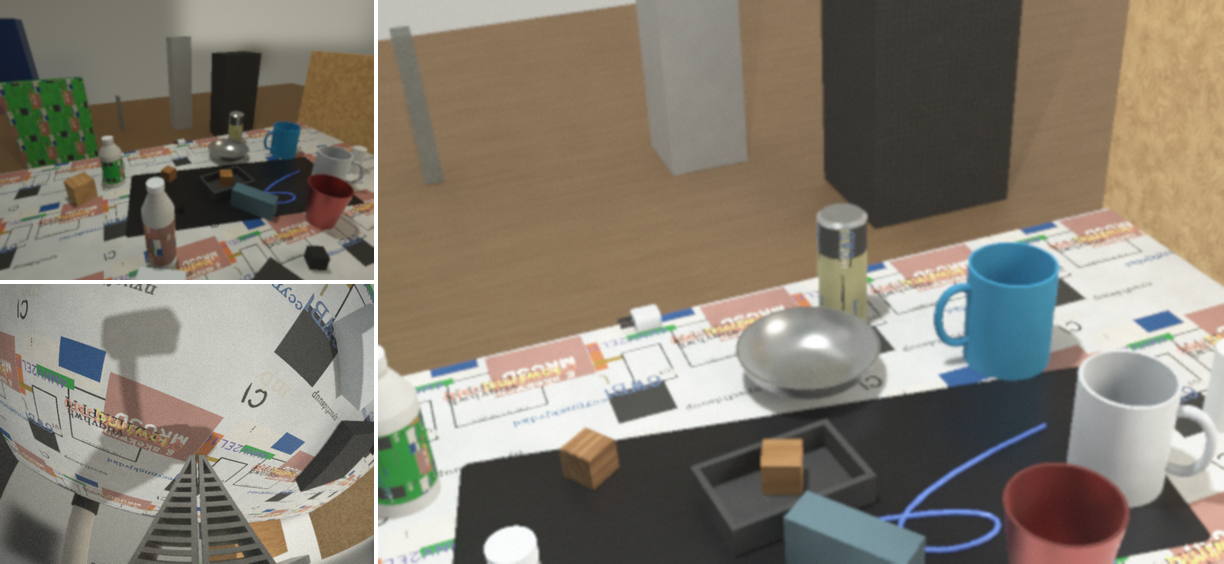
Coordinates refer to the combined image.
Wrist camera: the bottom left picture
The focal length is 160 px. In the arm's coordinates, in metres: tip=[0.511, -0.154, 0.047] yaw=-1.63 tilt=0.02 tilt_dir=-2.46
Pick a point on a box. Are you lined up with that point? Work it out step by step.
Box: pixel (355, 357)
Spot straight below the gripper: (195, 421)
Offset right in the image ~ 0.132 m
Offset up in the image ~ 0.082 m
Image right, in the arm's axes = (cos(yaw), sin(yaw)) = (cos(-1.63), sin(-1.63)) = (-0.059, -0.998)
Image up, in the arm's axes = (-sin(yaw), cos(yaw)) = (0.998, -0.059)
Move = offset right * image right + offset up * image up = 0.132 * (-0.059, -0.998) + 0.082 * (0.998, -0.059) = (0.074, -0.137) m
New position = tip + move = (0.511, -0.154) + (0.074, -0.137) = (0.585, -0.291) m
Distance to move = sqrt(0.074**2 + (-0.137)**2) = 0.156 m
Lined up (within 0.02 m)? 0.156 >= 0.02, so no
